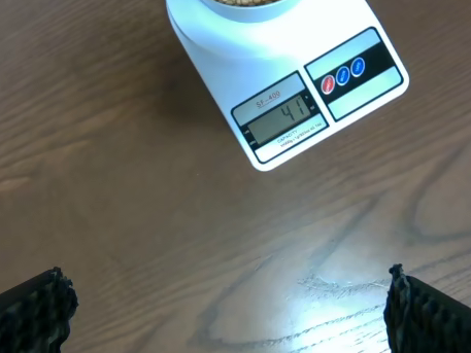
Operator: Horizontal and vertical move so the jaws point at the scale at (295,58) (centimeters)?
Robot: 5.3 cm right; 3.8 cm up
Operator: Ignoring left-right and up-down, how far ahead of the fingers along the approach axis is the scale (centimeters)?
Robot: 22.6 cm
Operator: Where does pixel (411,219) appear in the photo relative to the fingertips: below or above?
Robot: Above
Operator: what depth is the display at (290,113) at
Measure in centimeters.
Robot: 28.5 cm
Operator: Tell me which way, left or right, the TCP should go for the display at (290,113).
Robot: Right
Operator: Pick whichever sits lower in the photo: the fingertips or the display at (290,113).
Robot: The fingertips
